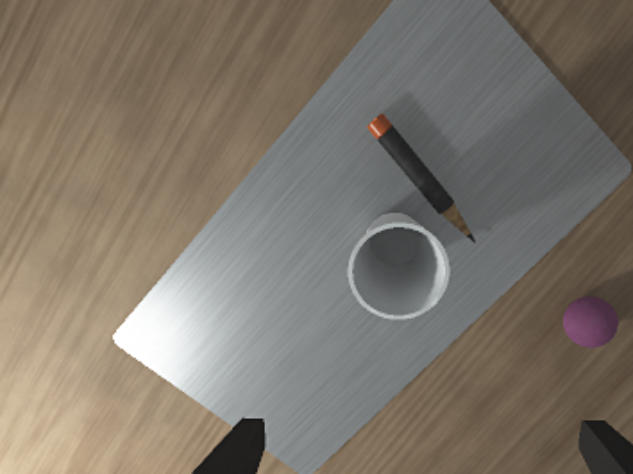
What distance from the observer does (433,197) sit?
0.364 m

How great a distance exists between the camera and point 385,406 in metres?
0.431

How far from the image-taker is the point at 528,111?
355mm

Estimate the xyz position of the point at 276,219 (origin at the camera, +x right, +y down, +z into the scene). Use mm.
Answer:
(-29, -13, 399)

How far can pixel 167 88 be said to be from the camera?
390 mm

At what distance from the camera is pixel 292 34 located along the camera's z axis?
1.212 ft

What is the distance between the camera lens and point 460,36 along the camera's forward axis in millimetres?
351

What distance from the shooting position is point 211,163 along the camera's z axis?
15.70 inches

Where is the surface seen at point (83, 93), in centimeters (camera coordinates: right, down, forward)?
(-16.6, -10.3, 39.9)

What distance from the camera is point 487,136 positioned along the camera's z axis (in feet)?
1.191
